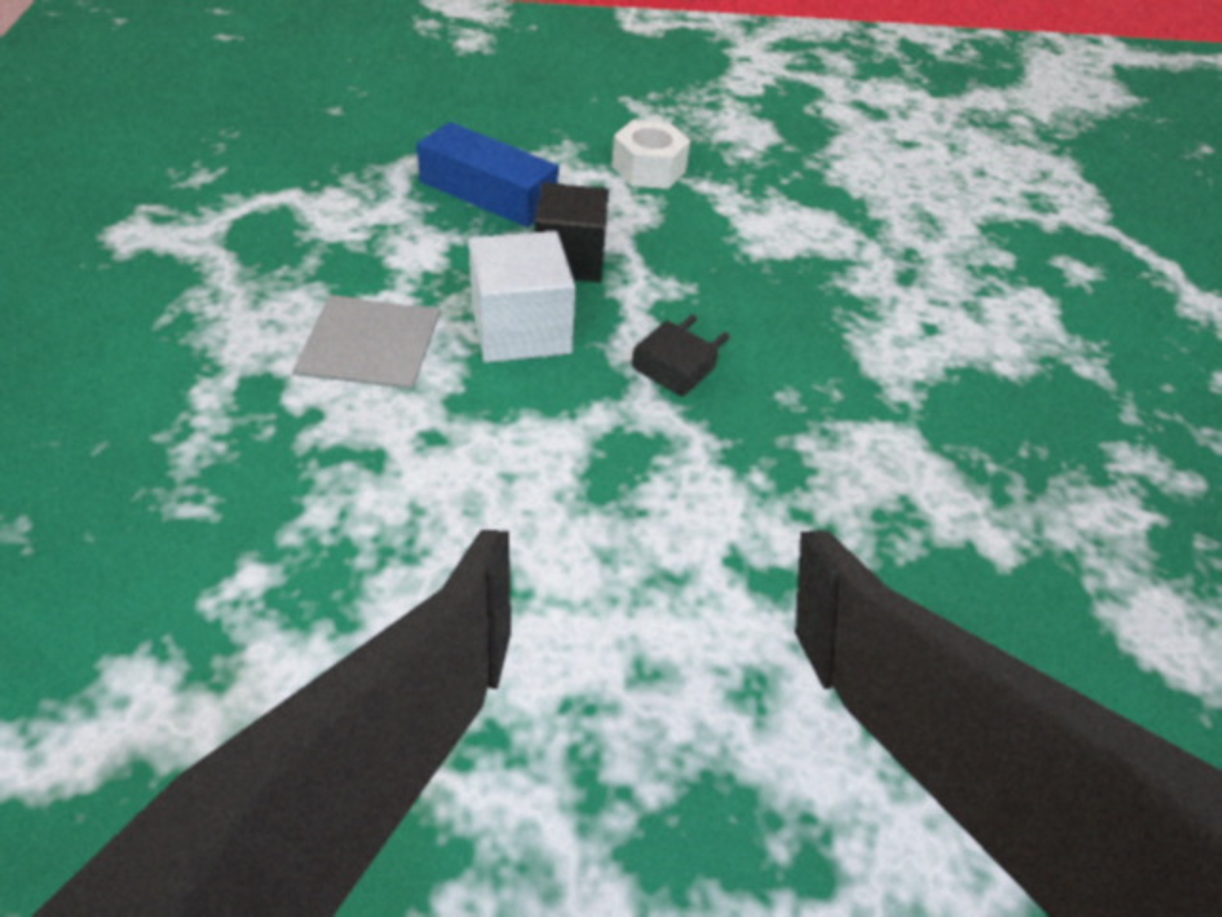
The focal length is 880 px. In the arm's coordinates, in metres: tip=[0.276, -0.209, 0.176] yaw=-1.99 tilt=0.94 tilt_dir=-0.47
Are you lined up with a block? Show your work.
Block: at (522, 295)
Where the gripper would land if lowered straight down: (601, 844)
Error right in the image ≈ -0.037 m
Error up in the image ≈ 0.218 m
Image right, in the arm's axes = (cos(yaw), sin(yaw)) = (cos(-1.99), sin(-1.99)) = (-0.407, -0.913)
Image up, in the arm's axes = (-sin(yaw), cos(yaw)) = (0.913, -0.407)
Move = error right · image right + error up · image up = -0.037 · (-0.407, -0.913) + 0.218 · (0.913, -0.407) = (0.214, -0.055) m
Goal = tip + move = (0.276, -0.209) + (0.214, -0.055) = (0.490, -0.264) m
Distance to move = √(0.214² + (-0.055)²) = 0.221 m
Lined up (within 0.02 m)? 0.221 ≥ 0.02, so no
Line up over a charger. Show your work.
Charger: at (676, 356)
Where the gripper would land if lowered straight down: (601, 844)
Error right in the image ≈ 0.034 m
Error up in the image ≈ 0.209 m
Image right, in the arm's axes = (cos(yaw), sin(yaw)) = (cos(-1.99), sin(-1.99)) = (-0.407, -0.913)
Image up, in the arm's axes = (-sin(yaw), cos(yaw)) = (0.913, -0.407)
Move = error right · image right + error up · image up = 0.034 · (-0.407, -0.913) + 0.209 · (0.913, -0.407) = (0.177, -0.116) m
Goal = tip + move = (0.276, -0.209) + (0.177, -0.116) = (0.453, -0.325) m
Distance to move = √(0.177² + (-0.116)²) = 0.212 m
Lined up before moving (within 0.02 m)? 0.212 ≥ 0.02, so no
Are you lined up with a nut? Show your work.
Nut: at (650, 163)
Where the gripper would land if lowered straight down: (601, 844)
Error right in the image ≈ 0.028 m
Error up in the image ≈ 0.373 m
Image right, in the arm's axes = (cos(yaw), sin(yaw)) = (cos(-1.99), sin(-1.99)) = (-0.407, -0.913)
Image up, in the arm's axes = (-sin(yaw), cos(yaw)) = (0.913, -0.407)
Move = error right · image right + error up · image up = 0.028 · (-0.407, -0.913) + 0.373 · (0.913, -0.407) = (0.329, -0.177) m
Goal = tip + move = (0.276, -0.209) + (0.329, -0.177) = (0.605, -0.386) m
Distance to move = √(0.329² + (-0.177)²) = 0.374 m
Lined up (within 0.02 m)? 0.374 ≥ 0.02, so no
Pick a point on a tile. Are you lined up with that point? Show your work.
Tile: at (367, 342)
Where the gripper would land if lowered straight down: (601, 844)
Error right in the image ≈ -0.109 m
Error up in the image ≈ 0.222 m
Image right, in the arm's axes = (cos(yaw), sin(yaw)) = (cos(-1.99), sin(-1.99)) = (-0.407, -0.913)
Image up, in the arm's axes = (-sin(yaw), cos(yaw)) = (0.913, -0.407)
Move = error right · image right + error up · image up = -0.109 · (-0.407, -0.913) + 0.222 · (0.913, -0.407) = (0.247, 0.009) m
Goal = tip + move = (0.276, -0.209) + (0.247, 0.009) = (0.523, -0.200) m
Distance to move = √(0.247² + 0.009²) = 0.247 m
Lined up (within 0.02 m)? 0.247 ≥ 0.02, so no
